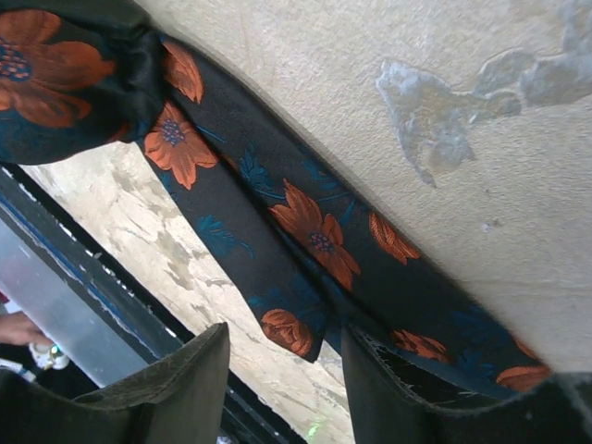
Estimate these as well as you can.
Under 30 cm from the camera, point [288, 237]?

Yes

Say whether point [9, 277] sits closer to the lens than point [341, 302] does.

No

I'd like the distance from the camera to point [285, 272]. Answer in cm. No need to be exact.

15 cm

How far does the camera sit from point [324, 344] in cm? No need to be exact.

19 cm

